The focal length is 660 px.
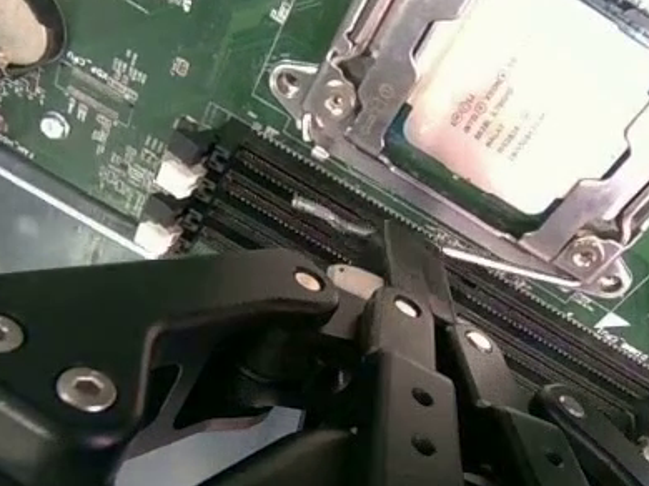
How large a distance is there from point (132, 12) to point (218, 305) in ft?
0.320

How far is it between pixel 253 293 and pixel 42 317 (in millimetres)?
33

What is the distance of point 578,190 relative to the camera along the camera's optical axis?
0.148 m

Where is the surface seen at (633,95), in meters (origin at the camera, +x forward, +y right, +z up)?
(0.134, 0.063, 0.030)

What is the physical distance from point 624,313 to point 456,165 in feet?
0.206

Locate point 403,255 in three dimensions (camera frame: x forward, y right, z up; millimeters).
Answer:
(148, 18, -3)

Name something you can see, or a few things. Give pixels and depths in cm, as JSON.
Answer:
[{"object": "green motherboard", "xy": [157, 0], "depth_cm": 16.1}, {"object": "cpu", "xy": [544, 87], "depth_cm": 13.8}, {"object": "coin battery", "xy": [9, 25], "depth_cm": 16.8}]

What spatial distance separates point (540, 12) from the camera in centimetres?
13.1

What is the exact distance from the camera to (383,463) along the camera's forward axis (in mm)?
76

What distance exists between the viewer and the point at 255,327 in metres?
0.104

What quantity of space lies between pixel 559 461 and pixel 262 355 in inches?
1.93

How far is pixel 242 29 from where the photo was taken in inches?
6.24

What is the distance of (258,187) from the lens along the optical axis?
17.4 centimetres

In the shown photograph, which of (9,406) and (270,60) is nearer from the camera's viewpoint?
(9,406)

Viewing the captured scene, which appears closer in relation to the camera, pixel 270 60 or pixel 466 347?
pixel 466 347

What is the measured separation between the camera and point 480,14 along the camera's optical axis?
13.5 cm

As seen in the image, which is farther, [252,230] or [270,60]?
[252,230]

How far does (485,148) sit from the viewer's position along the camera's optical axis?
14.8 centimetres
